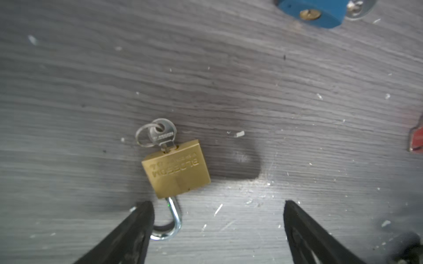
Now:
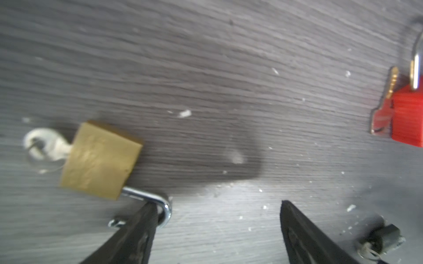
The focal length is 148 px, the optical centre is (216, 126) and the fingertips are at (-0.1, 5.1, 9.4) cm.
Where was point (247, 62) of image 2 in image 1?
[295, 90]
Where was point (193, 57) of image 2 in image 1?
[251, 87]
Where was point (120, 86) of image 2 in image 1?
[192, 112]
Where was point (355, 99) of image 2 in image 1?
[393, 119]
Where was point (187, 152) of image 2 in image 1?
[239, 167]
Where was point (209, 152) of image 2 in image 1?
[256, 167]
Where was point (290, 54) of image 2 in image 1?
[334, 81]
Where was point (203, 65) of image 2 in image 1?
[258, 93]
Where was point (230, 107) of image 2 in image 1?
[278, 128]
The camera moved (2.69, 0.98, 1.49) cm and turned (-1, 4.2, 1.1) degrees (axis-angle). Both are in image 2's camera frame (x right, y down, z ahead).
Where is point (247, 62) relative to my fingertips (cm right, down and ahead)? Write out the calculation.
Match in image 1: (295, 90)
Lens distortion: small
Without the rotation = (295, 90) rotated by (1, -4.2, -1.1) degrees = (281, 87)
Disparity in x = 281 - 247 = 34 px
Pixels from centre = 281 - 216 = 65 px
Depth = (focal length * move right - pixels from centre * move ahead) / disparity = (148 * 2.69 - 65 * 1.49) / 34 = (398.12 - 96.85) / 34 = 301.27 / 34 = 8.9 cm
Right of the camera ~ 1.8 cm
Down from the camera ~ -3.5 cm
Offset = (right, down, depth) - fingertips = (1.8, -3.5, 8.9) - (-0.1, 5.1, 9.4) = (1.9, -8.6, -0.5) cm
Between the fingers? no
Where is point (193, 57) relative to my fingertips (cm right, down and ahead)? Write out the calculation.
Match in image 1: (251, 87)
Lens distortion: small
Without the rotation = (251, 87) rotated by (1, -4.2, -1.1) degrees = (239, 84)
Disparity in x = 239 - 193 = 46 px
Pixels from centre = 239 - 216 = 23 px
Depth = (focal length * move right - pixels from centre * move ahead) / disparity = (148 * 2.69 - 23 * 1.49) / 46 = (398.12 - 34.27) / 46 = 363.85 / 46 = 7.9 cm
Right of the camera ~ -1.3 cm
Down from the camera ~ -3.4 cm
Offset = (right, down, depth) - fingertips = (-1.3, -3.4, 7.9) - (-0.1, 5.1, 9.4) = (-1.2, -8.5, -1.5) cm
Between the fingers? no
